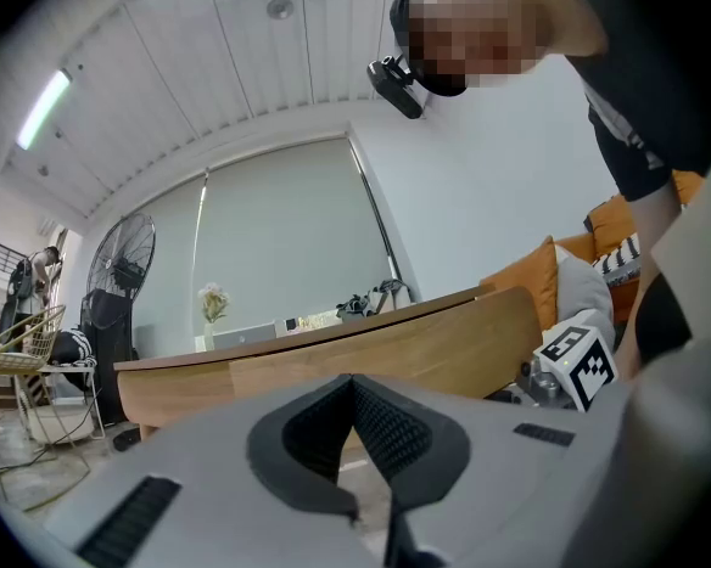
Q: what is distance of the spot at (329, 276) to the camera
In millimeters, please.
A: 1406 mm
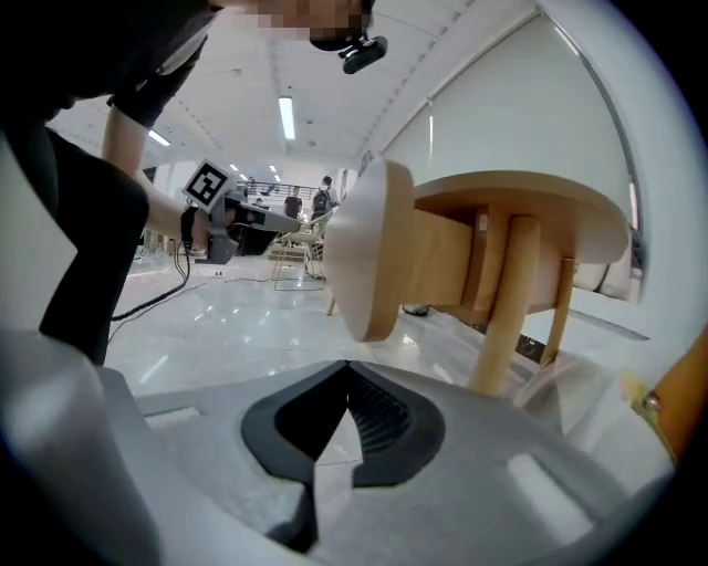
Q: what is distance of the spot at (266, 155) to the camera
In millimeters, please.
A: 2797 mm
